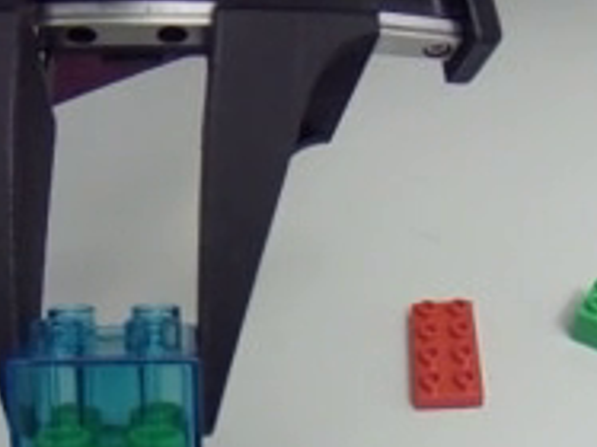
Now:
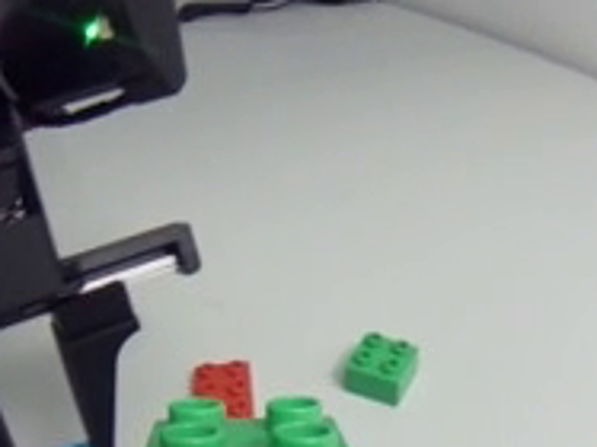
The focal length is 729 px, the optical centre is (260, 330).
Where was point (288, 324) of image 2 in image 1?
[509, 267]
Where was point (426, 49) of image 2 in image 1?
out of view
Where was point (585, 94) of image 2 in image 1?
out of view
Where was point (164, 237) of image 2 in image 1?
moved
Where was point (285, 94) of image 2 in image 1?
hidden
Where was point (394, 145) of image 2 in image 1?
out of view
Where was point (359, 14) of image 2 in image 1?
out of view
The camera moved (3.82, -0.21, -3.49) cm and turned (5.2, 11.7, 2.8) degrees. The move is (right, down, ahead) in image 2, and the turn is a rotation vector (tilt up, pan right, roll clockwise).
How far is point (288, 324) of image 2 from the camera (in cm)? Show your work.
Match in image 1: (509, 267)
Lens distortion: too large to triangulate
Depth: about 44.3 cm
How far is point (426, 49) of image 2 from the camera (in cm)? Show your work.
Match in image 1: out of view, so can't triangulate
Depth: about 82.6 cm
